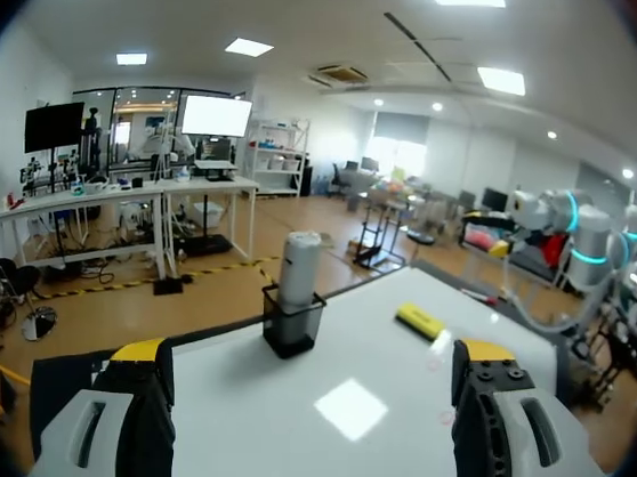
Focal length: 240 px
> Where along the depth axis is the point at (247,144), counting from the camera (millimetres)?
Roughly 4484 mm.
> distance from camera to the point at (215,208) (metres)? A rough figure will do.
Roughly 2.95 m.
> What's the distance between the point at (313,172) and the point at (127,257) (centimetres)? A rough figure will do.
Roughly 459 cm.
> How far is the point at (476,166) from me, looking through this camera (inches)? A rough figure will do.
Roughly 158 in.
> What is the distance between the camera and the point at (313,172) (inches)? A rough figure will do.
Roughly 223 in.
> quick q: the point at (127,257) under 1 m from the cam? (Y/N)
N.
